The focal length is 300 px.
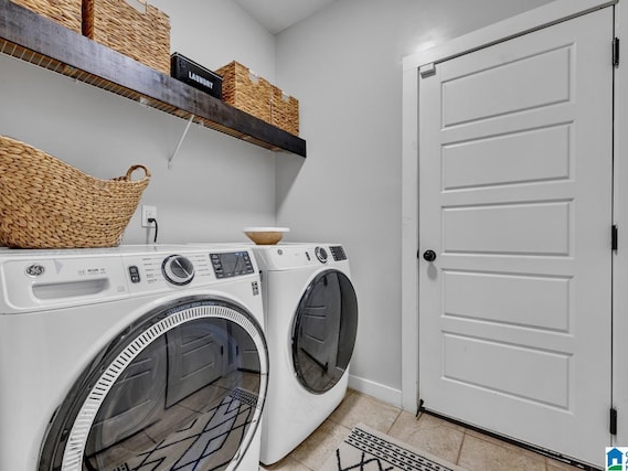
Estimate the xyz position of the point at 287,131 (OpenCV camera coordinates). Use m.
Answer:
(-0.17, -0.69, 1.96)

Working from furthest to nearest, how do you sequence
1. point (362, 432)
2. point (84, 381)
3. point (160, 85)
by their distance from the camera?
point (362, 432), point (160, 85), point (84, 381)

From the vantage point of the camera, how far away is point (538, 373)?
1.35 metres

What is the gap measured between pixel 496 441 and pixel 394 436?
0.48 metres

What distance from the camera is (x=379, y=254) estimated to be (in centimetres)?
180

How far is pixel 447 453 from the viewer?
1340 mm

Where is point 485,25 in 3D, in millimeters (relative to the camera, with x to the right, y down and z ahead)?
(851, -1042, 1465)

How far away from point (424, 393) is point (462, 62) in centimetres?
177

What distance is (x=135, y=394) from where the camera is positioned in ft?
2.43

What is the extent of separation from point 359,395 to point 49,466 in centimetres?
157

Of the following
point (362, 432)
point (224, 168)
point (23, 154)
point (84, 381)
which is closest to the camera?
point (84, 381)

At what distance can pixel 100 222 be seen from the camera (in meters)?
0.98

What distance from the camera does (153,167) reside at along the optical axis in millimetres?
1522

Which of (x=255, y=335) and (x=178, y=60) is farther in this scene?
(x=178, y=60)

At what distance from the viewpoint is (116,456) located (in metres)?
0.71

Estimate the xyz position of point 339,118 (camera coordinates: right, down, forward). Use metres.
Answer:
(0.17, -0.77, 1.94)

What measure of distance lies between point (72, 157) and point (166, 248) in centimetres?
68

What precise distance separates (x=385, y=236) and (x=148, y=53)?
4.79 feet

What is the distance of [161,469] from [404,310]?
4.24 feet

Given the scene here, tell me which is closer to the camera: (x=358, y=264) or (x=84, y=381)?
(x=84, y=381)

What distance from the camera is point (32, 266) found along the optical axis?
609 millimetres

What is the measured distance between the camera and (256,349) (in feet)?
3.31

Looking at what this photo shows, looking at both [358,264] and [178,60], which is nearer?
[178,60]
